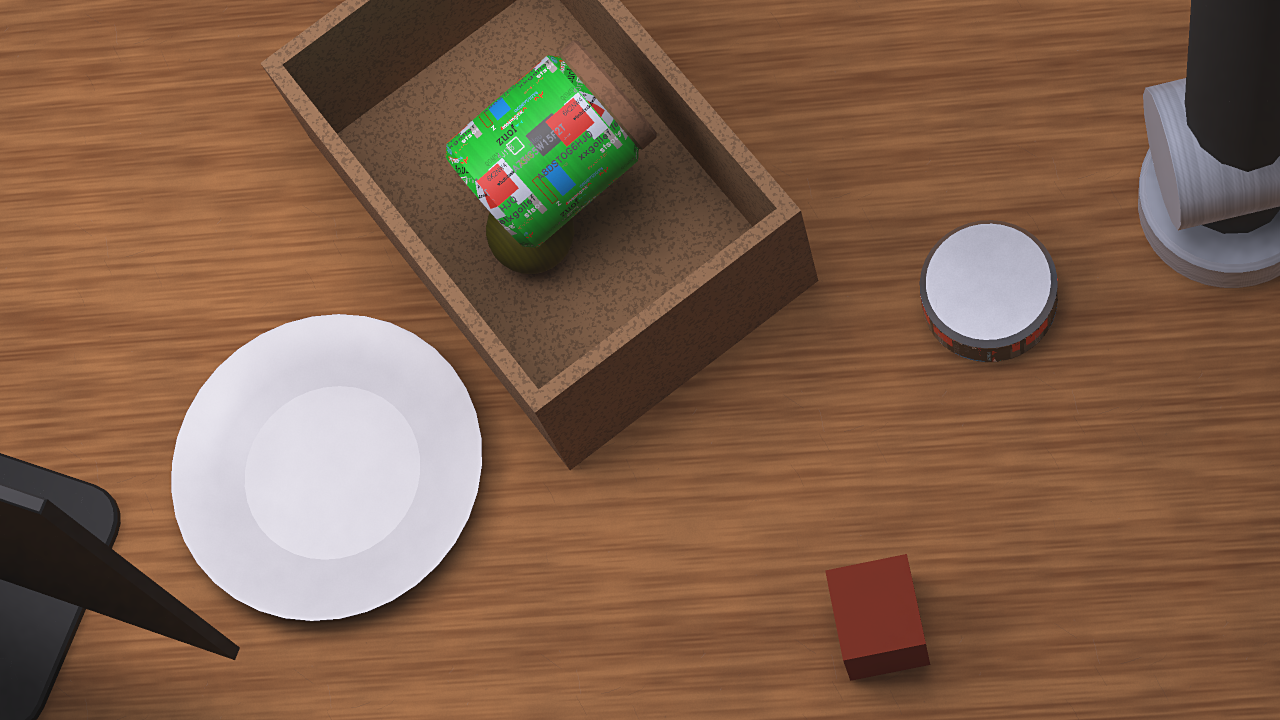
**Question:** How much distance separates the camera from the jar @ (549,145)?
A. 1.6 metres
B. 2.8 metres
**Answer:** A

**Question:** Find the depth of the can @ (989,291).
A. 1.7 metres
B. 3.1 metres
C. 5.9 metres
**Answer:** A

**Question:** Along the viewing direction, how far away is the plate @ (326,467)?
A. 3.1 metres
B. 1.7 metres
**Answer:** B

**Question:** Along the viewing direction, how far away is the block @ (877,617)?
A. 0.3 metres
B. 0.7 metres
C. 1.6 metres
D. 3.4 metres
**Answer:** C

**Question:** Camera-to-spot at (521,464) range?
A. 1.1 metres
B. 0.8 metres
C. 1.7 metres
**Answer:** C

